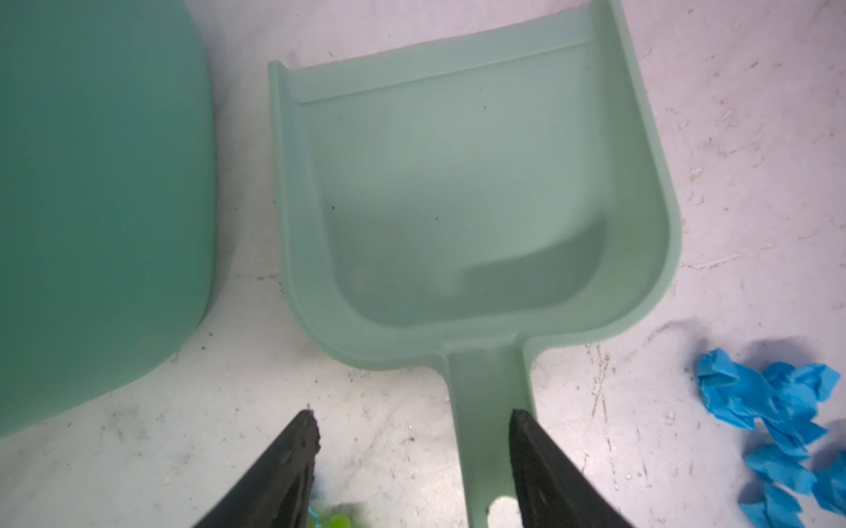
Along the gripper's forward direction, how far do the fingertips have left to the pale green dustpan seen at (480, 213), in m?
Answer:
0.064
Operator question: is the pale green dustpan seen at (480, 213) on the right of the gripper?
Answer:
Yep.
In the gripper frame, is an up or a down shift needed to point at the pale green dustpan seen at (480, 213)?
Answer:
up
